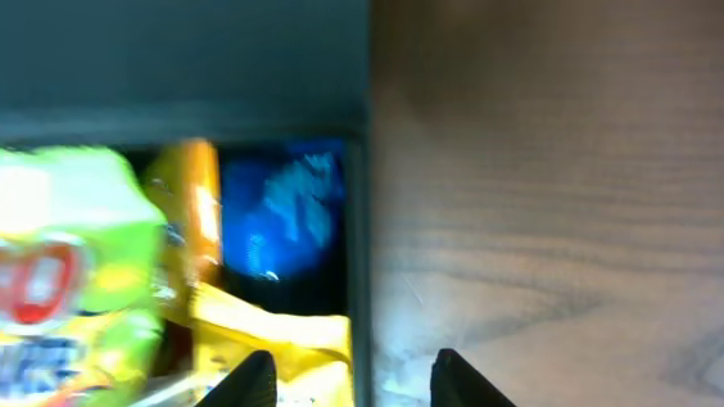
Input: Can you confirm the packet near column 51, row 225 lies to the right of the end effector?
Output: no
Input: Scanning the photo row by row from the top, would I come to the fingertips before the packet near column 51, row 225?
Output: No.
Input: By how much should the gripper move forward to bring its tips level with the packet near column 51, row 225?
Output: 1.4 in ahead.
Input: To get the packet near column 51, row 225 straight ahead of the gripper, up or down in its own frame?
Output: Shift up.
